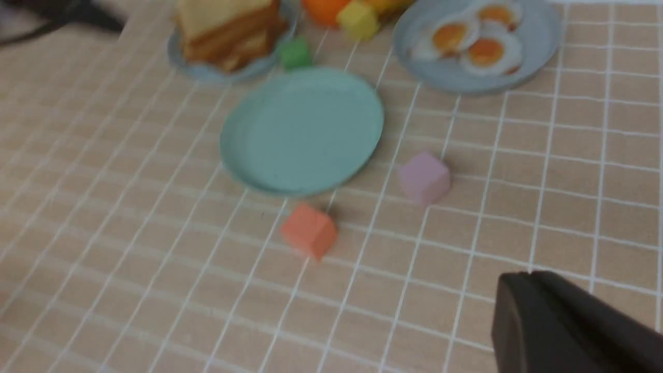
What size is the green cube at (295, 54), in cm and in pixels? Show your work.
True span ≈ 3.7 cm
Edge pixels: (280, 59), (308, 50)
Span in pixels = √((308 − 280)² + (59 − 50)²) = 29 px
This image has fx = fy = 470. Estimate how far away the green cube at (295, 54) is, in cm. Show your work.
Distance = focal length × true span / span in pixels = 470 × 3.7 / 29 = 60.0 cm
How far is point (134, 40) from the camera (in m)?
0.734
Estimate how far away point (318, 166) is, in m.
0.507
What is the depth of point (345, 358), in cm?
39.6
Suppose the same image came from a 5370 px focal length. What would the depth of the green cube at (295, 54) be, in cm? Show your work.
Distance = focal length × true span / span in pixels = 5370 × 3.7 / 29 = 685.1 cm
